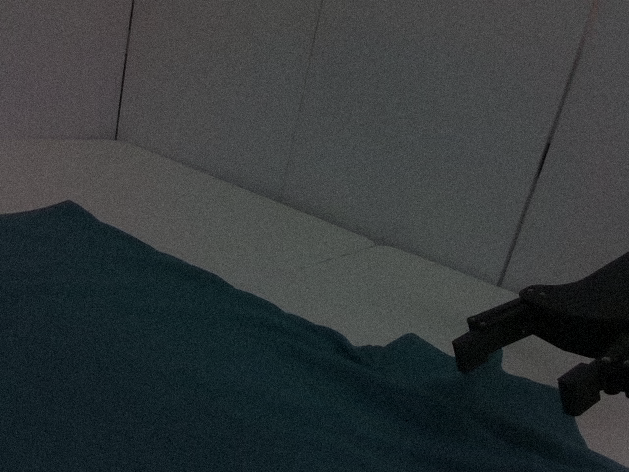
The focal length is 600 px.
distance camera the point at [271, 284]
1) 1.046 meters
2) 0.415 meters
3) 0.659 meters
3)
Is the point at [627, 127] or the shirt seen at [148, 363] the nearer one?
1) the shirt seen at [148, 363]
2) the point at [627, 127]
1)
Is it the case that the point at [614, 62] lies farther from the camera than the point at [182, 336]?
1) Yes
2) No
1)
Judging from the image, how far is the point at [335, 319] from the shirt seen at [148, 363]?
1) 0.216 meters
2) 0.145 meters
1)
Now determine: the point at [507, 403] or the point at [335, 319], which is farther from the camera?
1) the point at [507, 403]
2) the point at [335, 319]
2)
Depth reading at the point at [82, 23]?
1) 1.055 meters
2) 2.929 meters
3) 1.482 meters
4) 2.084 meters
1)
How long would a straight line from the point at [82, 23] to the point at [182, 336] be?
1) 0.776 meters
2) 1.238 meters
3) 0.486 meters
1)
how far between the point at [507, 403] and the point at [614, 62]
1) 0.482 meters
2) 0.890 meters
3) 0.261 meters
1)
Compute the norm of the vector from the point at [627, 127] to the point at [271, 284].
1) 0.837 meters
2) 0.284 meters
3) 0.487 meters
3)
